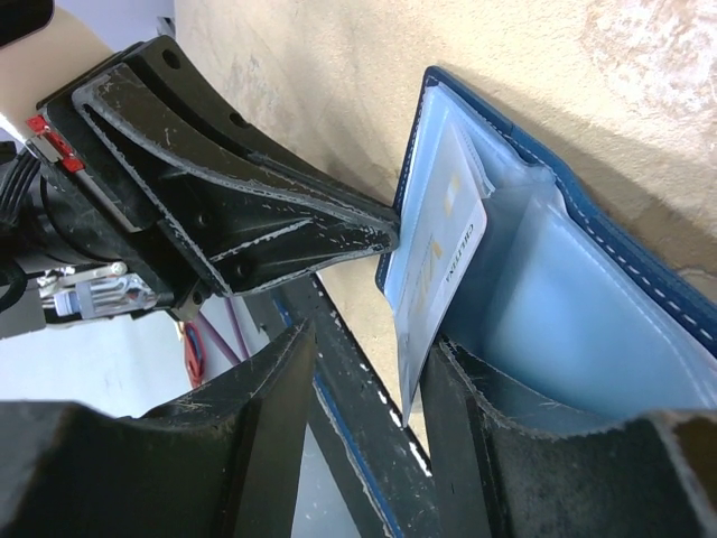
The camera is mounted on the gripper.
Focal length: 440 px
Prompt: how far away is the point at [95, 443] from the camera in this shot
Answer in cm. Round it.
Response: The depth is 4cm.

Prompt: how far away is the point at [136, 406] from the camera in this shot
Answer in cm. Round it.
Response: The depth is 247cm.

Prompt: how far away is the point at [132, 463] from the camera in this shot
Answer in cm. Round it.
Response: The depth is 4cm.

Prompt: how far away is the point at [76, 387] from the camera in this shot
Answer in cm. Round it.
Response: The depth is 246cm.

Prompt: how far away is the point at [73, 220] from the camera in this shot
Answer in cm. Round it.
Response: The depth is 18cm.

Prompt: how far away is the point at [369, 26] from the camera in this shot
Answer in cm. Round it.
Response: The depth is 19cm.

